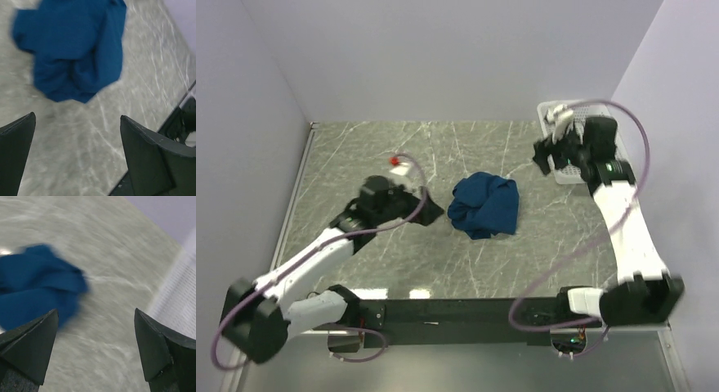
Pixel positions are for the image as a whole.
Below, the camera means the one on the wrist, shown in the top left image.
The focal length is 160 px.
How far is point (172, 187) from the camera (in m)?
0.065
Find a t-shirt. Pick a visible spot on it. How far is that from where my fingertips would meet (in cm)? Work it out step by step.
Where the fingertips would meet: pixel (77, 118), depth ≈ 14.9 cm
T-shirt: pixel (72, 53), depth ≈ 26.7 cm
Ahead = object depth − fingertip depth = 26.7 − 14.9 = 11.8 cm
Right of the fingertips ≈ -1.3 cm
Down from the fingertips ≈ -9.4 cm
Straight-line distance = √(ahead² + right² + down²) = √(11.8² + (-1.3)² + (-9.4)²) = 15.1 cm
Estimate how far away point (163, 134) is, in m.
0.440
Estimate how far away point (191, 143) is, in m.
0.490
